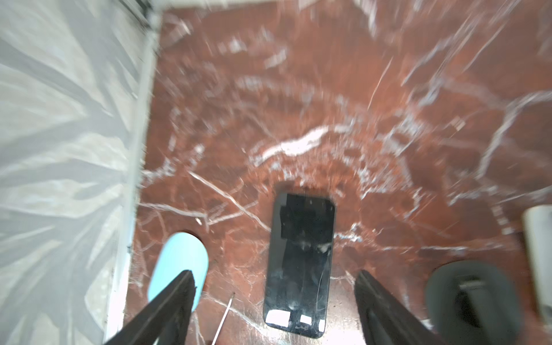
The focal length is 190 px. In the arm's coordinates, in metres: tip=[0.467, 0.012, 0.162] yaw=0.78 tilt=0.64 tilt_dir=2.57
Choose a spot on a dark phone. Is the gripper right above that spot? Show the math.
Dark phone: at (302, 236)
Spot straight below the gripper: (292, 235)
Error right in the image ≈ 0.011 m
Error up in the image ≈ -0.001 m
Image right, in the arm's axes = (cos(yaw), sin(yaw)) = (cos(0.78), sin(0.78)) = (0.711, 0.703)
Image up, in the arm's axes = (-sin(yaw), cos(yaw)) = (-0.703, 0.711)
Move = error right · image right + error up · image up = 0.011 · (0.711, 0.703) + (-0.001) · (-0.703, 0.711) = (0.009, 0.007) m
Goal = tip + move = (0.467, 0.012) + (0.009, 0.007) = (0.476, 0.019) m
Length of the move = √(0.009² + 0.007²) = 0.011 m
Lined up (within 0.02 m)? 0.011 < 0.02, so yes
